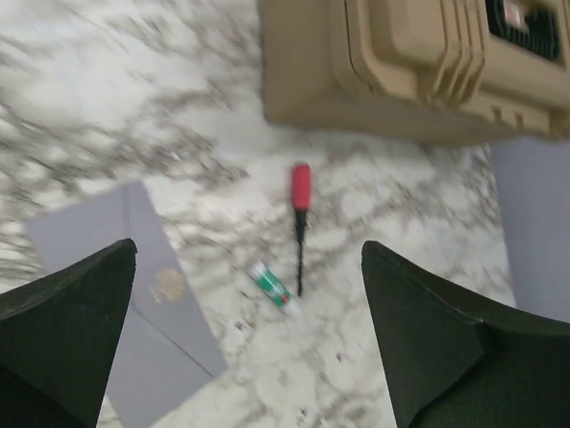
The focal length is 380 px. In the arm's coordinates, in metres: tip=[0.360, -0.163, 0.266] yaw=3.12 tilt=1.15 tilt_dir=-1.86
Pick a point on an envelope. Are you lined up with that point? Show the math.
Envelope: pixel (161, 303)
Going straight down, the gripper lands at: (123, 267)
Error right in the image ≈ 0.040 m
Error up in the image ≈ -0.035 m
Image right, in the arm's axes = (cos(yaw), sin(yaw)) = (cos(3.12), sin(3.12)) = (-1.000, 0.022)
Image up, in the arm's axes = (-sin(yaw), cos(yaw)) = (-0.022, -1.000)
Move = error right × image right + error up × image up = 0.040 × (-1.000, 0.022) + (-0.035) × (-0.022, -1.000) = (-0.039, 0.036) m
New position = tip + move = (0.360, -0.163) + (-0.039, 0.036) = (0.321, -0.127) m
Distance to move = √((-0.039)² + 0.036²) = 0.053 m
Lined up (within 0.02 m)? 0.053 ≥ 0.02, so no
